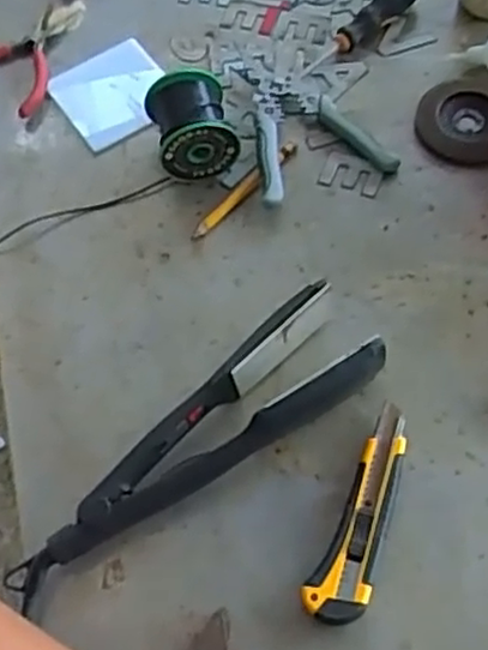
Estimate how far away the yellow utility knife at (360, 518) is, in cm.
57.9
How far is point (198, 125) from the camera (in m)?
0.694
